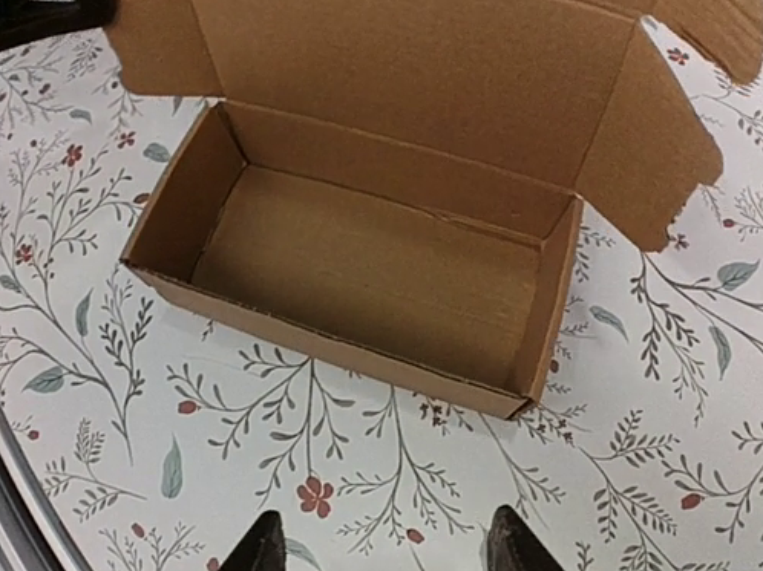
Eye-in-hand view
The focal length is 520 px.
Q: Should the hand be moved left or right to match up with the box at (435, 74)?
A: Right.
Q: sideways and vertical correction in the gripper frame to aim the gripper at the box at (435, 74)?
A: 0.020 metres to the right and 0.074 metres up.
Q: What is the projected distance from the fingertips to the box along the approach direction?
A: 0.129 metres.
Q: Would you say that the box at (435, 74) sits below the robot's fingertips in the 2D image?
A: No.
